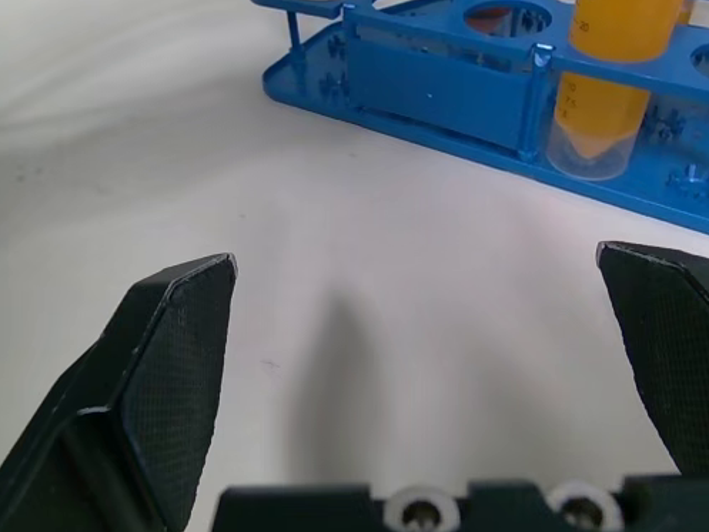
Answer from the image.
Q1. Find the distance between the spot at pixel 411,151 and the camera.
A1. ~21.0 cm

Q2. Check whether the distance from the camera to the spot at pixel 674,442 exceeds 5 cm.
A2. yes

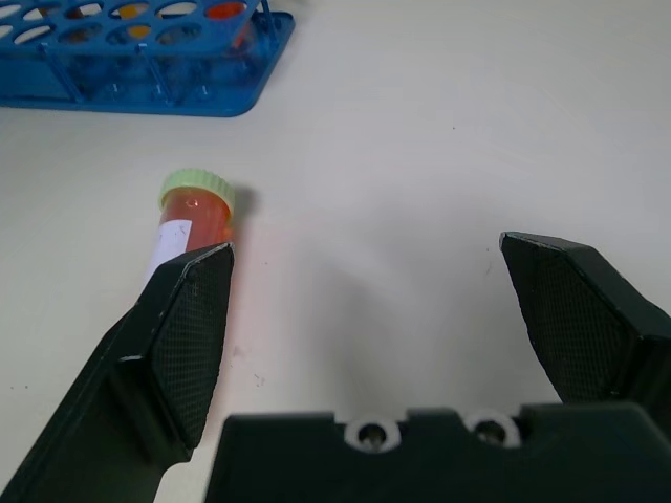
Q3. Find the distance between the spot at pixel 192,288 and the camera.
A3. ~7.5 cm

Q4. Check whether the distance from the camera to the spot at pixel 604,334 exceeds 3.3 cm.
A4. yes

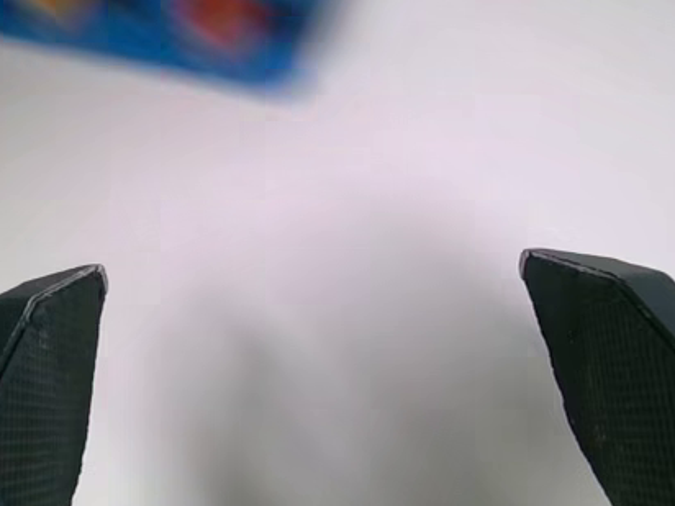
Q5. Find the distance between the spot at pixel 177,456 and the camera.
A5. ~14.7 cm

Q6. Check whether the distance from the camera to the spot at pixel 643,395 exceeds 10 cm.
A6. no

